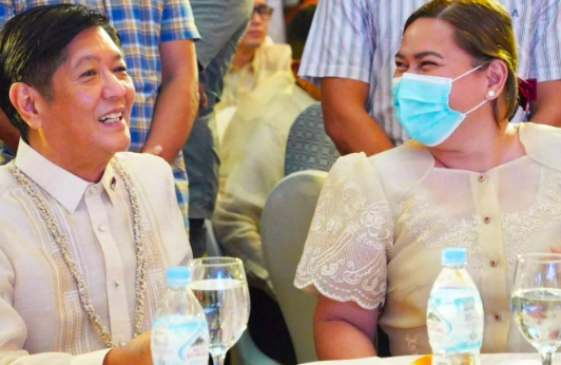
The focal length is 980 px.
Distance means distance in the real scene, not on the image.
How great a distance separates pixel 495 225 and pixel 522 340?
26 cm

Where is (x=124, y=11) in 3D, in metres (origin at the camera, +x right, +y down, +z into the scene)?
(-0.45, -0.50, 2.85)

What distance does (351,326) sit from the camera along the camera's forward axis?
228cm

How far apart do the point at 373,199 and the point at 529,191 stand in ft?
1.19

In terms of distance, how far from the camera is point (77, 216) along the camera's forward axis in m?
2.19

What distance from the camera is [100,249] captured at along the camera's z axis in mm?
2175

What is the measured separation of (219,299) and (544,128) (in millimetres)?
1191

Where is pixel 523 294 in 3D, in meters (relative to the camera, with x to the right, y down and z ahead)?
(0.37, 0.17, 1.49)

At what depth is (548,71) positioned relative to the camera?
3033 millimetres

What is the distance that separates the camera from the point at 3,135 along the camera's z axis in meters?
2.69

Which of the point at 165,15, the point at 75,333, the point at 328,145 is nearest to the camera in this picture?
the point at 75,333

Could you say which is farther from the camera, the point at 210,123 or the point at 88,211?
the point at 210,123

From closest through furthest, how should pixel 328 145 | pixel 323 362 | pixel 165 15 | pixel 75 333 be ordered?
1. pixel 323 362
2. pixel 75 333
3. pixel 165 15
4. pixel 328 145

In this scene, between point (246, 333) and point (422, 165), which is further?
point (246, 333)

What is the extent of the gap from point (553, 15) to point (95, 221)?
1633 mm

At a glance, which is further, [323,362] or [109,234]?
[109,234]

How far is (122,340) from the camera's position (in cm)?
215

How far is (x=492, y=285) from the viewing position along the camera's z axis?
7.20 feet

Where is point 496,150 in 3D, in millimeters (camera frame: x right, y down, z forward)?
(518, -77, 2352)

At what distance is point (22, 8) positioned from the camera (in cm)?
271

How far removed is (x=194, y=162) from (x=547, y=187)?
1.60 meters

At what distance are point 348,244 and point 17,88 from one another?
838 mm

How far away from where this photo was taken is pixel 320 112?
145 inches
